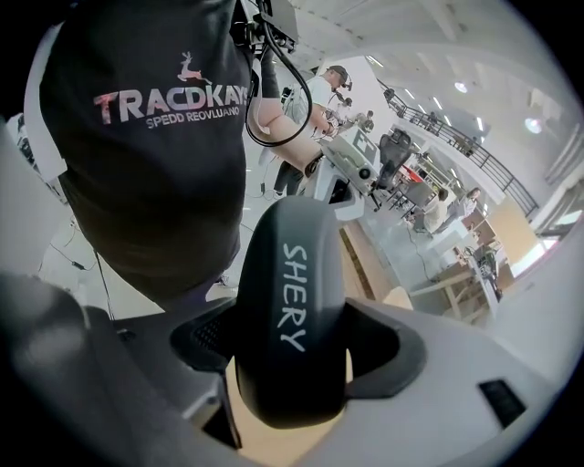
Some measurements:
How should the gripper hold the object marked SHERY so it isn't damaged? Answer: Gently but securely, without squeezing hard
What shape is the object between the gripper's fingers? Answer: It is long with rounded ends.
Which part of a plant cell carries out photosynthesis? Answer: The chloroplast
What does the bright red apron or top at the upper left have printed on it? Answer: It is black rather than red, and it has a deer logo with the text TRACDKAY and SPEDD REOVLUIAND.
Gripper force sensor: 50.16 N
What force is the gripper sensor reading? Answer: 50.16 N
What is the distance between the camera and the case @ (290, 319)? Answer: Its depth is about 2.8 in.
